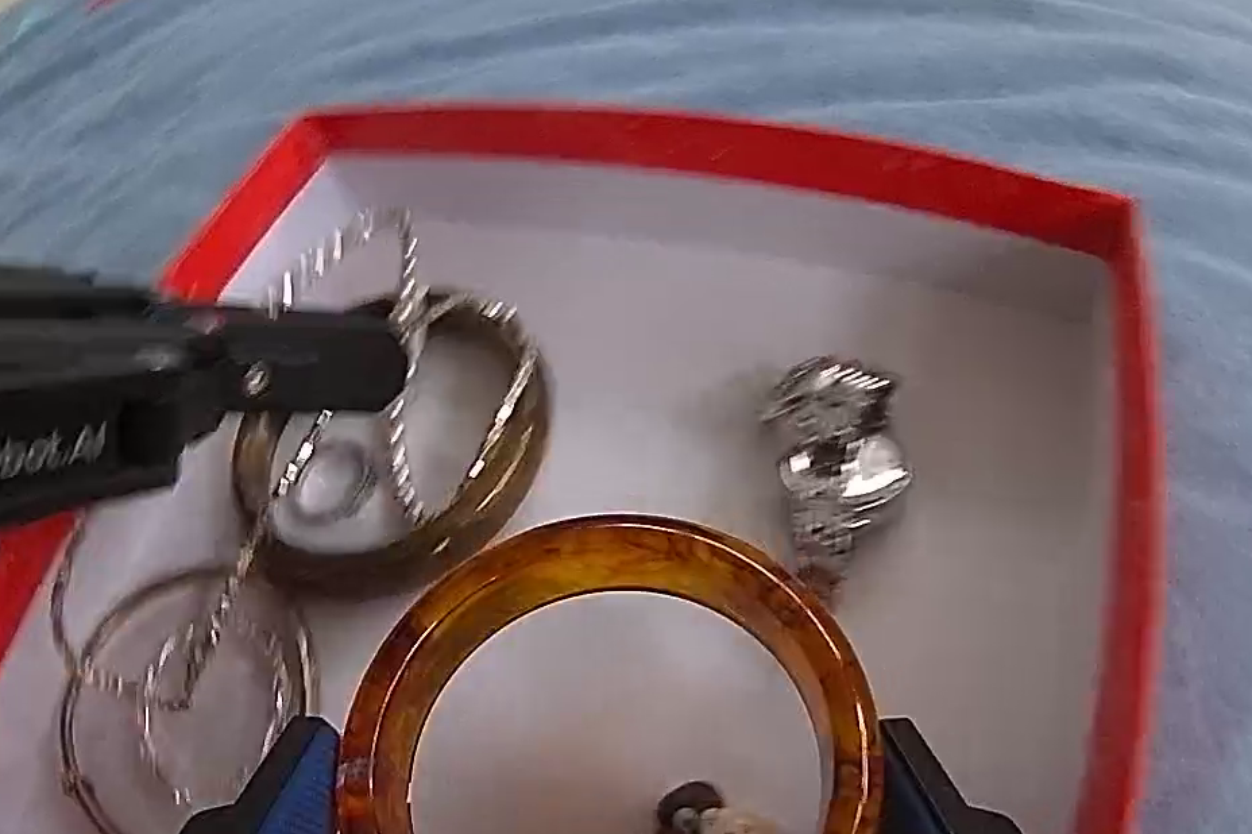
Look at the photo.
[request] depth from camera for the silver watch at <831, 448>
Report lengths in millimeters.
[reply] The silver watch at <831, 448> sits about 147 mm away.
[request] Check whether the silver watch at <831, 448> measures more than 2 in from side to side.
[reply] No
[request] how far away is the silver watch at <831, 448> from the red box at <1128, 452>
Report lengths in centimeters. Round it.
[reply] It comes to 5 cm.
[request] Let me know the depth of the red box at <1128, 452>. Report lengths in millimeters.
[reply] About 114 mm.
